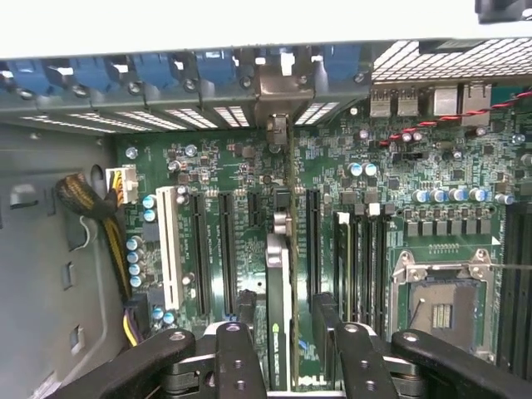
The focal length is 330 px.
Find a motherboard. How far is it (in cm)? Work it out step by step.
Location: (391, 215)
Edge pixels: (130, 268), (504, 231)
Size in the image = √((504 − 130)² + (268 − 231)²) = 376 px
Physical size ≈ 27.2 cm
Distance = focal length × physical size ÷ size in the image = 330 × 27.2 ÷ 376 = 23.9 cm
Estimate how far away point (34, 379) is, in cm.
15.3
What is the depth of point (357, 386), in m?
0.07
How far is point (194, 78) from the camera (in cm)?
11.7
